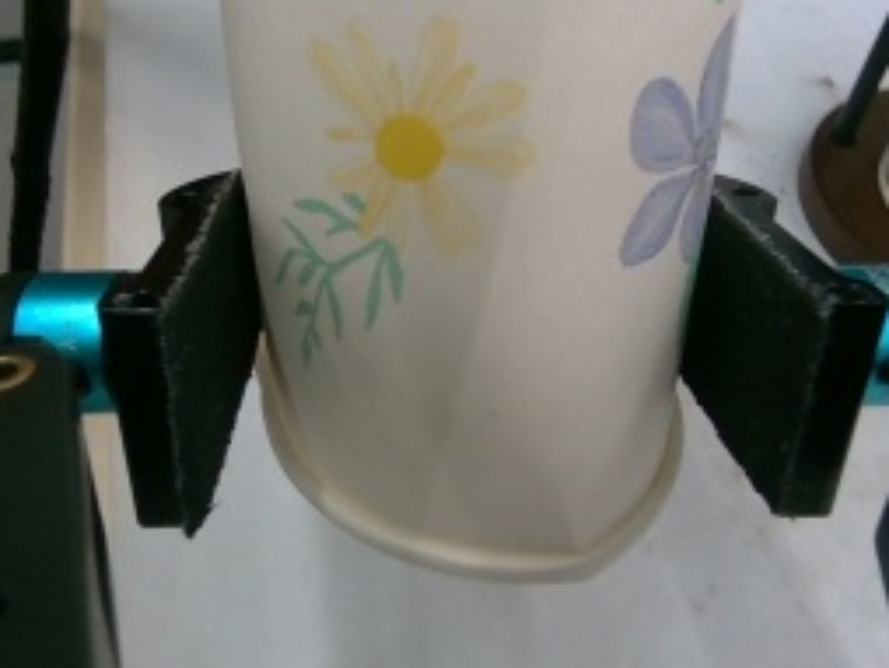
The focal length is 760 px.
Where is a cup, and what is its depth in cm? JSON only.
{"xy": [446, 113], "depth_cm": 7.4}
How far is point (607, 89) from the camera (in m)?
0.07
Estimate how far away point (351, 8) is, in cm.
7.2
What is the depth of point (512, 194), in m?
0.08
